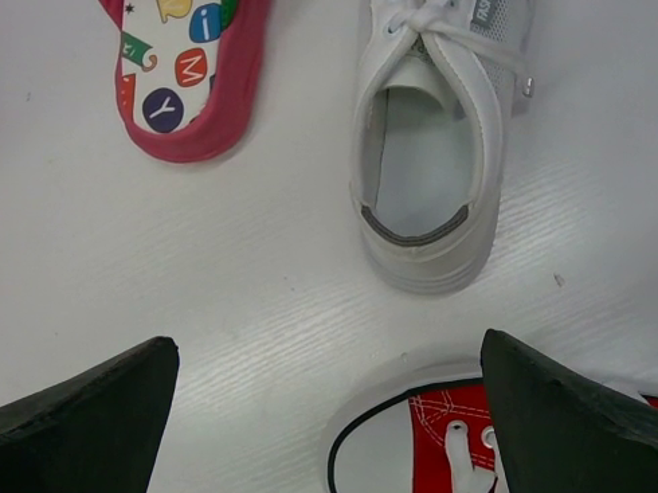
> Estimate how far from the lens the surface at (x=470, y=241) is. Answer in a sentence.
It's 23.1 cm away.
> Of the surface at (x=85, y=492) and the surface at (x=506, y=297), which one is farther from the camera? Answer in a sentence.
I'd go with the surface at (x=506, y=297).
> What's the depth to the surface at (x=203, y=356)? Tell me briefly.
Around 32.2 cm.
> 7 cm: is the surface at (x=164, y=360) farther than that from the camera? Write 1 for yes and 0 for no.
1
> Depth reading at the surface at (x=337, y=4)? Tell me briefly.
32.4 cm.
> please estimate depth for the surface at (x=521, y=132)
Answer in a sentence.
The depth is 28.8 cm.
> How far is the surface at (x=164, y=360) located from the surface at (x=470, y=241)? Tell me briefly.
Close to 14.3 cm.
